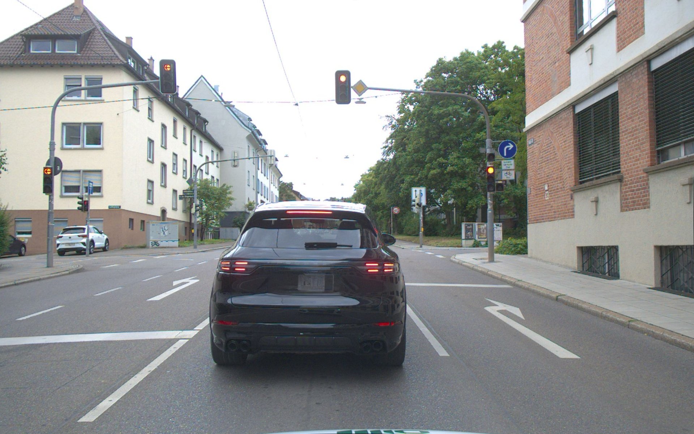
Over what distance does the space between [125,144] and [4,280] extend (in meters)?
23.3

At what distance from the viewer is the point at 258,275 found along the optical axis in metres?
5.24

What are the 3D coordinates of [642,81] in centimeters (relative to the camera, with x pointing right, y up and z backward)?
(625, 270, -1259)

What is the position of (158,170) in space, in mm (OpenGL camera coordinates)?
(-14705, 3090, -44077)

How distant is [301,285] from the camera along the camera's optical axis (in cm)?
531

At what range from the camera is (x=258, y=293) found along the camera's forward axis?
17.4 feet

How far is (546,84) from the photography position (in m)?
18.3

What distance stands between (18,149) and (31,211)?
382 centimetres

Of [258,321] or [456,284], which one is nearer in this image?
[258,321]

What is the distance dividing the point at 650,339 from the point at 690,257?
435cm

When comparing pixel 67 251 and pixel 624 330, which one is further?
pixel 67 251

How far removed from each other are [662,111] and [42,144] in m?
36.0

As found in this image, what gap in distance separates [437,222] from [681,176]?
1991 inches

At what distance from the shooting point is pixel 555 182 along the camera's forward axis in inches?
694

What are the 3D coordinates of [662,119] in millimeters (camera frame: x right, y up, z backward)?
(6425, 1857, -12112)

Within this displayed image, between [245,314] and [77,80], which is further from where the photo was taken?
[77,80]

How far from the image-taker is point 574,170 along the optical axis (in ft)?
53.1

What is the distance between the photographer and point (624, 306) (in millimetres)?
9650

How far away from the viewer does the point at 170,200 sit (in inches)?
1856

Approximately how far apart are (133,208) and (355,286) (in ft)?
119

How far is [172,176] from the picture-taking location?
48.1 m

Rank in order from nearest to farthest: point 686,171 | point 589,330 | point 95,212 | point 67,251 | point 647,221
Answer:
point 589,330
point 686,171
point 647,221
point 67,251
point 95,212

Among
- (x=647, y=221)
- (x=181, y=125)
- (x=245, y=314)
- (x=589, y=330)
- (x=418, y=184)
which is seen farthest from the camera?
(x=181, y=125)
